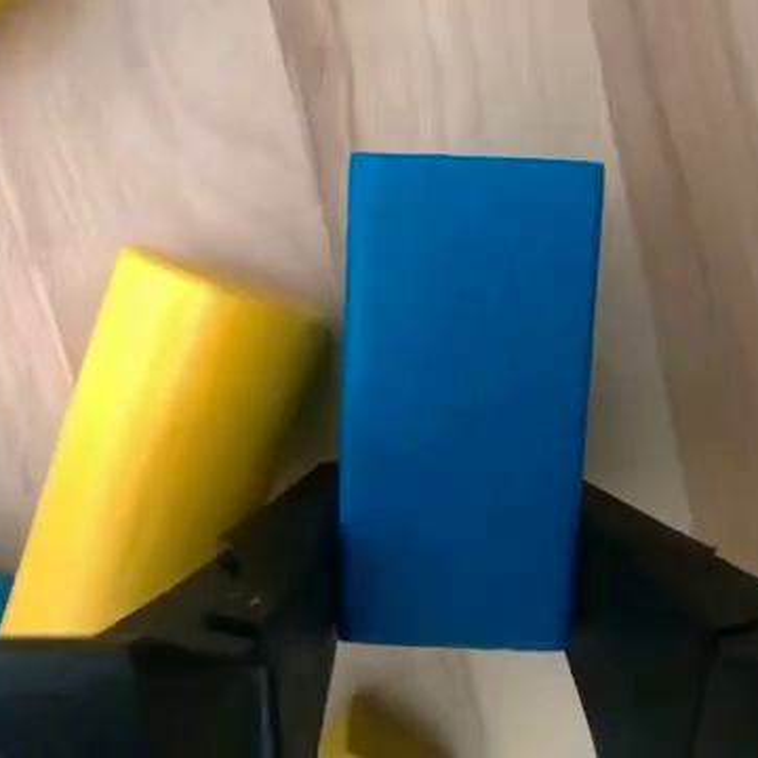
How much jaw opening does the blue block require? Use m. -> approx. 0.029 meters
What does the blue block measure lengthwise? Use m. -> approx. 0.060 meters
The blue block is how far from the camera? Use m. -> approx. 0.082 meters
